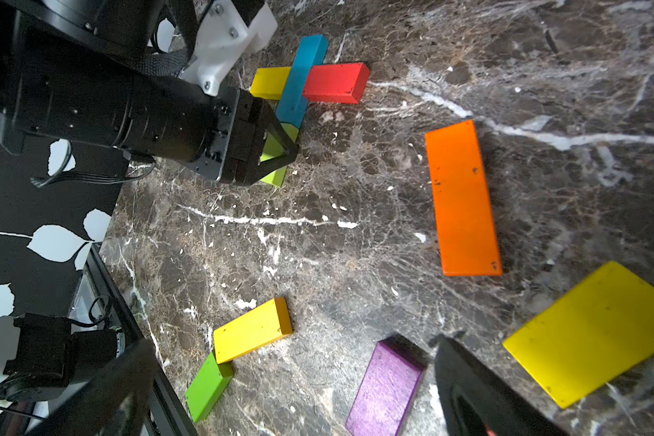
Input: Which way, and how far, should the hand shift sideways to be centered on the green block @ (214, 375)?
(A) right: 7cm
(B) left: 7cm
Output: B
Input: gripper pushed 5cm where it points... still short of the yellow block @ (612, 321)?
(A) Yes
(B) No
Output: B
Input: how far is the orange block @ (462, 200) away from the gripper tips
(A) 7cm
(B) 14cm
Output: B
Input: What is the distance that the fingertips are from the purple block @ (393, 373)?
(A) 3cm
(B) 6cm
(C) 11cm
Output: C
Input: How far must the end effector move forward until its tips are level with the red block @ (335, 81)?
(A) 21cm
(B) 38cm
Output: A
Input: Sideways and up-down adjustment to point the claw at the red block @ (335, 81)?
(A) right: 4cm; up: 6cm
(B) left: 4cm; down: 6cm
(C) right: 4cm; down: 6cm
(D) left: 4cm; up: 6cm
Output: A
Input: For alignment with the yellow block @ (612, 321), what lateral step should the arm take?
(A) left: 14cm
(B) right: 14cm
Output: B
